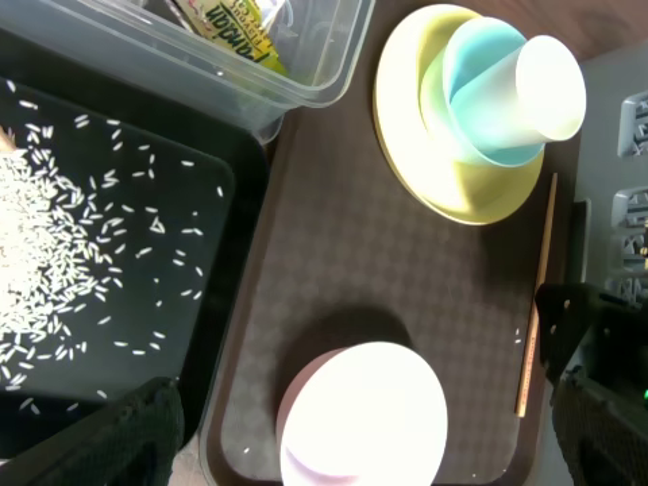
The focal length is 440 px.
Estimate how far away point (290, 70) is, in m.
0.297
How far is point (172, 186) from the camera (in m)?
0.268
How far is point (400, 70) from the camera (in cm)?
35.0
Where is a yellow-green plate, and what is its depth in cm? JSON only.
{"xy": [474, 193], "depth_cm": 38.4}
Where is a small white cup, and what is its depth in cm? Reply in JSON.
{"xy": [519, 107], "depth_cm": 29.9}
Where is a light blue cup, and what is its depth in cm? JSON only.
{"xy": [486, 39], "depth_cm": 35.5}
